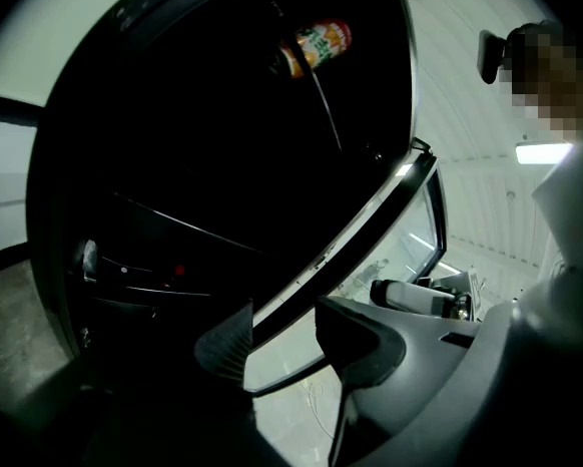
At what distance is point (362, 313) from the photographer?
6.4 cm

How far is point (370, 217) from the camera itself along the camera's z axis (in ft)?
0.892

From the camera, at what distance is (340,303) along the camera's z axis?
7.9 cm

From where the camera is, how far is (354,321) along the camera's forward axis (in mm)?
59

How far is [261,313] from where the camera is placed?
316 mm

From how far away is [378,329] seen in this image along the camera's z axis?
50 mm

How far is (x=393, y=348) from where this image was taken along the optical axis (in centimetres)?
3.9

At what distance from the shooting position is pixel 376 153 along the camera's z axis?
0.847 feet
